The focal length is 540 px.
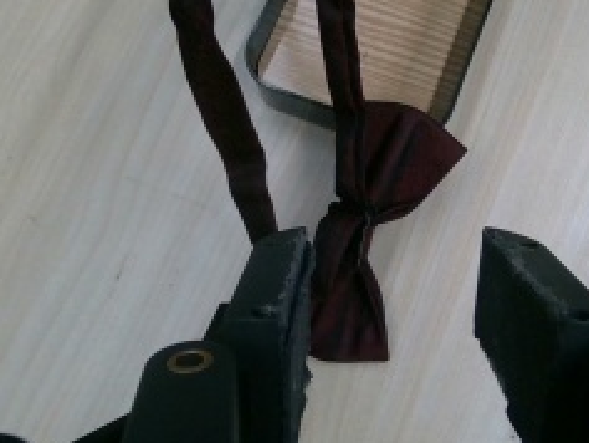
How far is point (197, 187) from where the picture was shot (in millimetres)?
276

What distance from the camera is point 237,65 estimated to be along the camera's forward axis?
0.284 meters

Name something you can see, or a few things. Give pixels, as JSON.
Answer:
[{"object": "dark maroon bow tie", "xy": [366, 240]}]

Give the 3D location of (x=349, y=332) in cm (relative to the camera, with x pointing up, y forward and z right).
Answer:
(-5.1, 24.8, 2.6)

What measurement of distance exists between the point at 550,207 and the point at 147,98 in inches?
8.28

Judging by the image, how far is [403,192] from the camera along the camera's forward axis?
0.763 feet

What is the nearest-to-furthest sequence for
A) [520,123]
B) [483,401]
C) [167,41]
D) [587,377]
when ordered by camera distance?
[587,377] < [483,401] < [520,123] < [167,41]

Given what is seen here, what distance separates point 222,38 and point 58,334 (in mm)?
169

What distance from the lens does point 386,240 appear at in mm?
262

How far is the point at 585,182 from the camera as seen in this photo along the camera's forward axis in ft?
0.840

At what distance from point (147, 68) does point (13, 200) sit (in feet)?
0.309

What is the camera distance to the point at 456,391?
24.6 cm

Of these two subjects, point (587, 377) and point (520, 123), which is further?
point (520, 123)

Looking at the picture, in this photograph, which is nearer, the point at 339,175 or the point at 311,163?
the point at 339,175

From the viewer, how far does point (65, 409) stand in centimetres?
26.5

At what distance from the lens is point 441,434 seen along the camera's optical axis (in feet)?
0.801

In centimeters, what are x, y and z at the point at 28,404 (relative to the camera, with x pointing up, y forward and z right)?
(-8.7, 26.7, -12.6)

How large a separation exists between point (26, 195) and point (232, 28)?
0.134 meters
